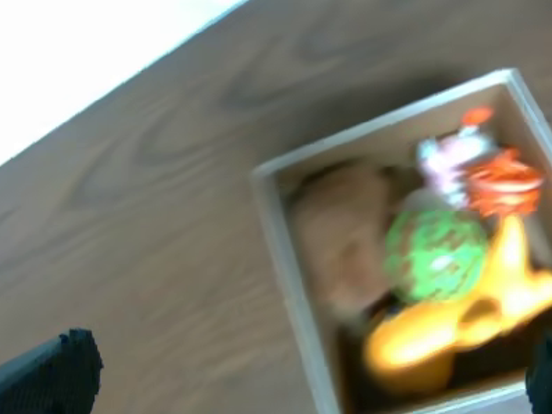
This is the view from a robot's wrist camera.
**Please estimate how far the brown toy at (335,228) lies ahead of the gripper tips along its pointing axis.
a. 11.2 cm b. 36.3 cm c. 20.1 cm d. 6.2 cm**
c.

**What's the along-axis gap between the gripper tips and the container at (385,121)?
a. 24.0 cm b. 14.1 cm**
a.

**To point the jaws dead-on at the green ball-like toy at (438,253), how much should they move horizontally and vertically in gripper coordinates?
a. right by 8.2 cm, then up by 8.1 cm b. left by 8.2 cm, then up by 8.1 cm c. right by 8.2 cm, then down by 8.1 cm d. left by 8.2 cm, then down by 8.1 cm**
c.

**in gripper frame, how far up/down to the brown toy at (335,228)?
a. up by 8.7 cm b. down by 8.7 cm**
b.

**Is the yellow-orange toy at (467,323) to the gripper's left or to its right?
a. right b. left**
a.

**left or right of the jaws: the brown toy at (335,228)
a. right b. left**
a.

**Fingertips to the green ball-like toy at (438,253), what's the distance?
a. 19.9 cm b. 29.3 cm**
a.

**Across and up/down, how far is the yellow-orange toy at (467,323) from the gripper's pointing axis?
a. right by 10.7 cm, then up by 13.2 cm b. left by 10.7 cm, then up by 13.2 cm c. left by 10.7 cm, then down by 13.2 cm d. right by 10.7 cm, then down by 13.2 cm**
d.

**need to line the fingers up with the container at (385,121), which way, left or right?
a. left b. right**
b.

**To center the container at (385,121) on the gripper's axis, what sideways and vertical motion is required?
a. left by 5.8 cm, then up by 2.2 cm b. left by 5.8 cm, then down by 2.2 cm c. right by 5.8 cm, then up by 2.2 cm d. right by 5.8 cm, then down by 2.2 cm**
d.

